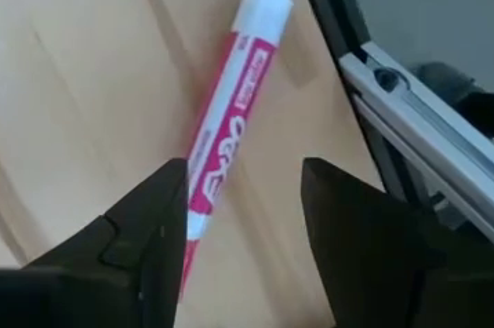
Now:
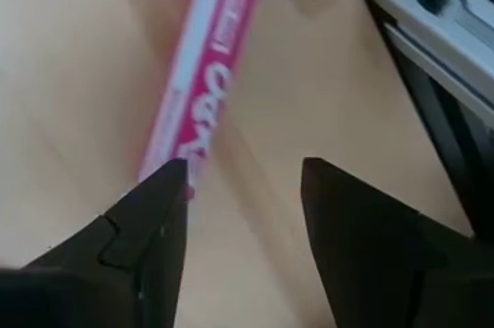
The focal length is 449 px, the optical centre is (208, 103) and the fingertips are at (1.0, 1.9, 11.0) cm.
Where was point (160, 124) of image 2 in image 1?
[194, 156]
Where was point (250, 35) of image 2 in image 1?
[260, 97]
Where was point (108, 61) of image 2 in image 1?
[156, 107]
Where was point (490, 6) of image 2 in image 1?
[426, 89]
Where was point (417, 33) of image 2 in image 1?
[374, 103]
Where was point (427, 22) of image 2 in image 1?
[380, 96]
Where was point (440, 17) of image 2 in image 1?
[391, 93]
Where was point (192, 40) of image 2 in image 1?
[221, 98]
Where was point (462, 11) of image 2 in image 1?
[407, 91]
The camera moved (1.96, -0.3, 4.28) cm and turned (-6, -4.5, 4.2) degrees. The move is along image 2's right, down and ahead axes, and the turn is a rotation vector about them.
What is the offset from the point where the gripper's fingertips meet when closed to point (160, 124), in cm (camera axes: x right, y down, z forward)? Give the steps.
Match in image 1: (194, 156)
Lens distortion: small
Without the rotation = (194, 156) rotated by (6, 4.5, -4.2) degrees = (231, 108)
Shift in x = 231 - 160 = 71 px
Pixels from centre = 231 - 208 = 23 px
Depth = (focal length · move right - pixels from centre · move ahead) / shift = (449 · 1.96 - 23 · 4.28) / 71 = (880.04 - 98.44) / 71 = 781.6 / 71 = 11.0 cm
Right of the camera = (x - centre x) · depth / focal length = (160 - 208) · 11.0 / 449 = -1.2 cm
Down from the camera = (y - centre y) · depth / focal length = (124 - 103) · 11.0 / 449 = 0.5 cm
Offset = (right, down, depth) - fingertips = (-1.2, 0.5, 11.0) - (1.0, 1.9, 11.0) = (-2.2, -1.4, 0.0) cm
Would the fingertips close on that exact spot? maybe
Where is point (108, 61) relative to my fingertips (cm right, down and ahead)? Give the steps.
Match in image 1: (156, 107)
Lens distortion: small
Without the rotation = (156, 107) rotated by (6, 4.5, -4.2) degrees = (190, 62)
Shift in x = 190 - 108 = 82 px
Pixels from centre = 190 - 208 = -18 px
Depth = (focal length · move right - pixels from centre · move ahead) / shift = (449 · 1.96 - (-18) · 4.28) / 82 = (880.04 - (-77.04)) / 82 = 957.08 / 82 = 11.7 cm
Right of the camera = (x - centre x) · depth / focal length = (108 - 208) · 11.7 / 449 = -2.6 cm
Down from the camera = (y - centre y) · depth / focal length = (61 - 103) · 11.7 / 449 = -1.1 cm
Offset = (right, down, depth) - fingertips = (-2.6, -1.1, 11.7) - (1.0, 1.9, 11.0) = (-3.6, -3.0, 0.7) cm
Would the fingertips close on that exact spot? no
